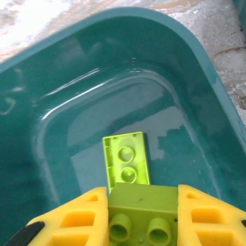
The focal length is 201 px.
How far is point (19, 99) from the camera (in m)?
0.145
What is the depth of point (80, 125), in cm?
17.6
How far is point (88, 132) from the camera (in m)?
0.175
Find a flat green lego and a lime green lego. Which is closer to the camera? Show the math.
Flat green lego: pixel (126, 159), depth ≈ 15.3 cm
Lime green lego: pixel (142, 205), depth ≈ 7.5 cm
Comparison: 7.5 < 15.3
Answer: lime green lego
